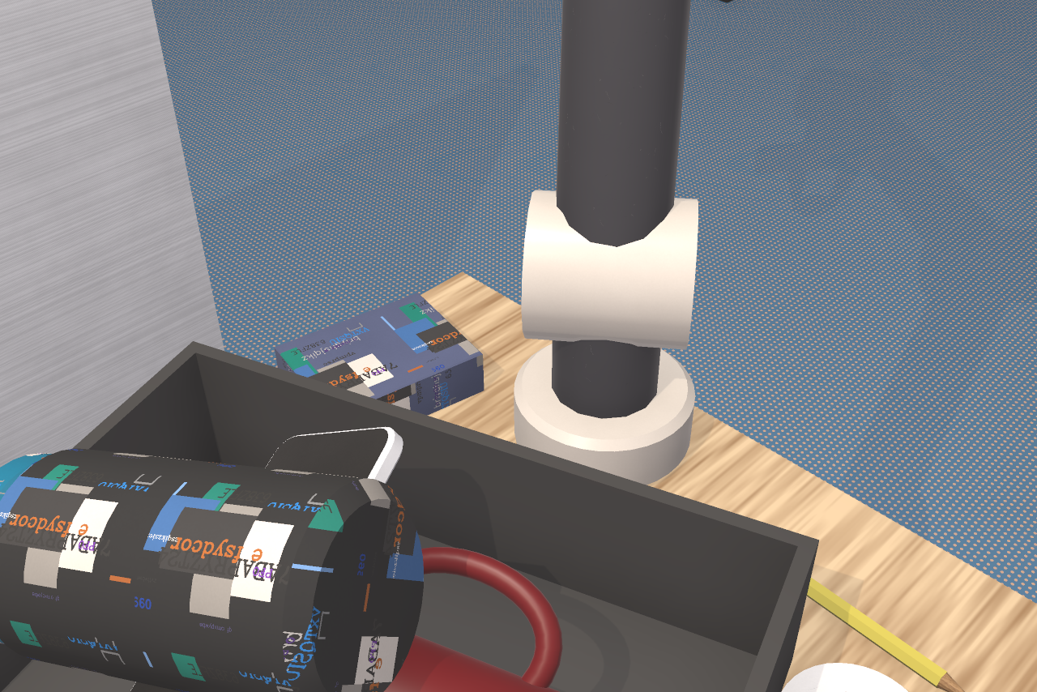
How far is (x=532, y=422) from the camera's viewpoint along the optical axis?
56.6cm

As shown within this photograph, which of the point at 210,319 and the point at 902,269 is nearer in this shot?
the point at 210,319

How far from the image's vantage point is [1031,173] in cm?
209.2

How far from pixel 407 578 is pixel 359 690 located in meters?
0.041

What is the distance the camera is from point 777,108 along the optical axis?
230.4 cm

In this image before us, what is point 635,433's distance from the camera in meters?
0.554

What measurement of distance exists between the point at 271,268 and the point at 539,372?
4.422 ft

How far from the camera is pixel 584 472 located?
477 millimetres

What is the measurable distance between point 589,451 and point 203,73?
2.119m

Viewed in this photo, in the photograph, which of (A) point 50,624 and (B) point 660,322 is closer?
(A) point 50,624

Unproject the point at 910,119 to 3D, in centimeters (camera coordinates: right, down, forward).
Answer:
(76.8, -44.4, 226.2)

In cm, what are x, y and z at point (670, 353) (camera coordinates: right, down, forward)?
(22.2, 1.1, 168.7)

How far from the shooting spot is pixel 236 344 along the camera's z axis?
171.0 cm

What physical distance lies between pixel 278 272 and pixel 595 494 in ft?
4.771

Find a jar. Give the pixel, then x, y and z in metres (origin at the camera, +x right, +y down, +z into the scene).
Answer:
(206, 573), at (-0.095, 0.069, 0.350)

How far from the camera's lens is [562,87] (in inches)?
19.41

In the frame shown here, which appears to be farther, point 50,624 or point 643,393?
point 643,393

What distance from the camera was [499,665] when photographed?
48.8cm
